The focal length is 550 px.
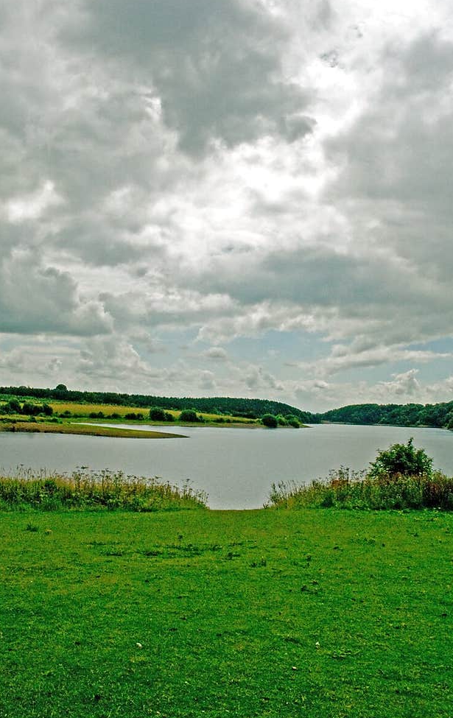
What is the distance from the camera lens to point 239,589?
9730 millimetres

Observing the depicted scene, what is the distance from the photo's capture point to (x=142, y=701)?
5798mm

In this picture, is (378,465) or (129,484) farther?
(378,465)

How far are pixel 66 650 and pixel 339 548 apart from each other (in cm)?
806

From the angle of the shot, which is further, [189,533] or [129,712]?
[189,533]

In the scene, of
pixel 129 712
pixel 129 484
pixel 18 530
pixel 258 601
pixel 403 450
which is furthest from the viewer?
pixel 403 450

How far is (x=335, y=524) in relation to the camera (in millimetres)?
17447

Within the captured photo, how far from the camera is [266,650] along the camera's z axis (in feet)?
23.5

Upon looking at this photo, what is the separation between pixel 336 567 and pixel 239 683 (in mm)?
5654

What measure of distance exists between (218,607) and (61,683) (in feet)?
10.3

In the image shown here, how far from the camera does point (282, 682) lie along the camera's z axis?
20.8ft

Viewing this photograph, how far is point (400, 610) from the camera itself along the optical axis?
350 inches

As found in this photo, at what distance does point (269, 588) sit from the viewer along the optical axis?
985 centimetres

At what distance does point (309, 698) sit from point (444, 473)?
3853cm

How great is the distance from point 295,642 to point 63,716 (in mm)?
3219

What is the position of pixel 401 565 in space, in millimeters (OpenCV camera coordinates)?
(3647, 4395, 11871)

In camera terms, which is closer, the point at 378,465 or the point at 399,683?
the point at 399,683

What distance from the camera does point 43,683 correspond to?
6.09 meters

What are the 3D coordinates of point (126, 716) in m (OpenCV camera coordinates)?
(-0.99, 3.55, 5.50)

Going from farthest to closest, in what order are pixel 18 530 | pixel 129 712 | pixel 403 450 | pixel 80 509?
pixel 403 450, pixel 80 509, pixel 18 530, pixel 129 712

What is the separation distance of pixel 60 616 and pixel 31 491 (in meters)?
13.6

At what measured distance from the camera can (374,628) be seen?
8063 mm

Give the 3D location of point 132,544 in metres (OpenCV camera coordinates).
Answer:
(-2.28, 4.56, 13.41)
